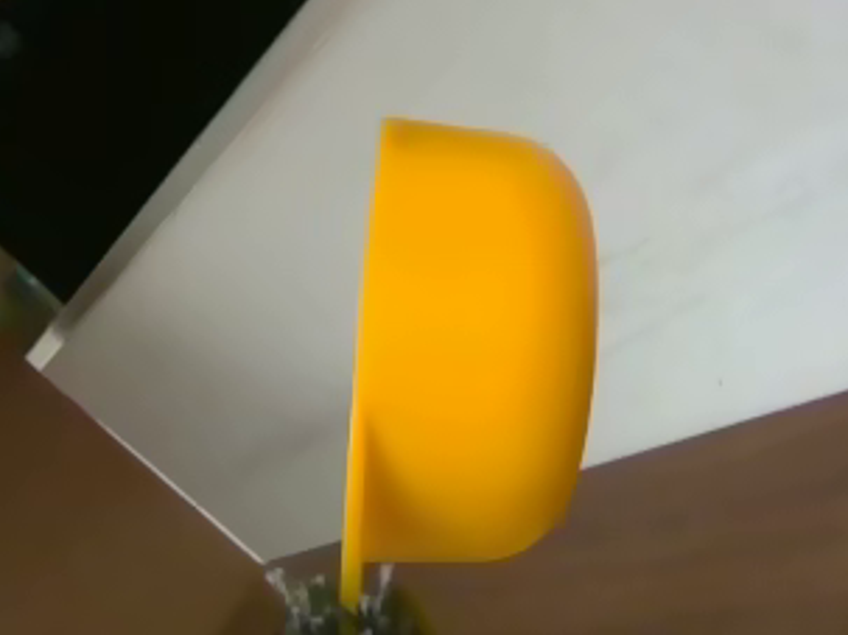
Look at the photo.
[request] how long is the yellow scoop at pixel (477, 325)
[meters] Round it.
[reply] 0.05 meters.
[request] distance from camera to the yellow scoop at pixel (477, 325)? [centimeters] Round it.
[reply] 10 centimeters.
